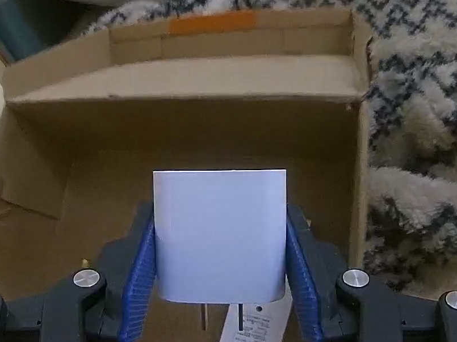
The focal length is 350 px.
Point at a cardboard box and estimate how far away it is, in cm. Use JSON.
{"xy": [248, 88], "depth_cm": 20.1}
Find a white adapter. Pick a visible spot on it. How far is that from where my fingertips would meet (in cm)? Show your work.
Where the fingertips would meet: pixel (225, 221), depth ≈ 12.9 cm
White adapter: pixel (219, 222), depth ≈ 9.9 cm
Ahead = object depth - fingertip depth = 9.9 - 12.9 = -3.0 cm
Right of the fingertips ≈ -0.2 cm
Down from the fingertips ≈ -0.8 cm
Total distance = sqrt(ahead^2 + right^2 + down^2) = sqrt((-3.0)^2 + (-0.2)^2 + (-0.8)^2) = 3.1 cm
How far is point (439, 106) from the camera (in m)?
0.229
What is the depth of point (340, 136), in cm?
22.3
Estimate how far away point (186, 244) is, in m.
0.098
